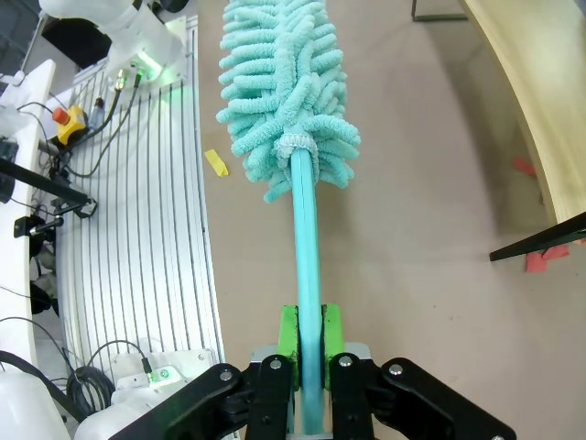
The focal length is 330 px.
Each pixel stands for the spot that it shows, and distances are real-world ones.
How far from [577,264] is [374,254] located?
299 millimetres

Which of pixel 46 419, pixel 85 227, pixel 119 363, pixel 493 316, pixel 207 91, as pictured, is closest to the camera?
pixel 46 419

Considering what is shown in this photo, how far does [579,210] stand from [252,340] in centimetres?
39.6

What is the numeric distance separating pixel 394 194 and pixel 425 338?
0.606 ft

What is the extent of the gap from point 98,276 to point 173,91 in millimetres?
451

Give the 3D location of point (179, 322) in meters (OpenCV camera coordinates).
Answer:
(-0.212, 0.177, 0.578)

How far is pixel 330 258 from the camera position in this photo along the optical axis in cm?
40.9

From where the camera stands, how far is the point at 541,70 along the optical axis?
239 mm

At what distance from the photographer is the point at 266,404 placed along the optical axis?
8.8 cm

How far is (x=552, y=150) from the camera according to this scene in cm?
22.5

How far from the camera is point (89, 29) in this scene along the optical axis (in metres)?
1.515

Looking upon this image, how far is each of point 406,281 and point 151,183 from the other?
53.1 centimetres

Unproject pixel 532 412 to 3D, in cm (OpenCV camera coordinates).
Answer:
(32.4, 25.0, 30.9)

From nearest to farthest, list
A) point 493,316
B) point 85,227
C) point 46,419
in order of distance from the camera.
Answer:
1. point 46,419
2. point 493,316
3. point 85,227

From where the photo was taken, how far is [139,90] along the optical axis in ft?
2.261

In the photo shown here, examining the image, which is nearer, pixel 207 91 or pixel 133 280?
pixel 207 91

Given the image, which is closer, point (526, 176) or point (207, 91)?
point (526, 176)

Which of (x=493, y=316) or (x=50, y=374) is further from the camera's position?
(x=50, y=374)

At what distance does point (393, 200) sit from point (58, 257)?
2.494ft

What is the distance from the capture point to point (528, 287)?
346 mm

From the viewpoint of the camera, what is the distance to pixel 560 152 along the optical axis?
22.3 centimetres

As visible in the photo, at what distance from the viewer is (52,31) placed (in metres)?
1.398

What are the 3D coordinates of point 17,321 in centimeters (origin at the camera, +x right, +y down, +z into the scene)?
(-62.9, 21.5, 54.8)
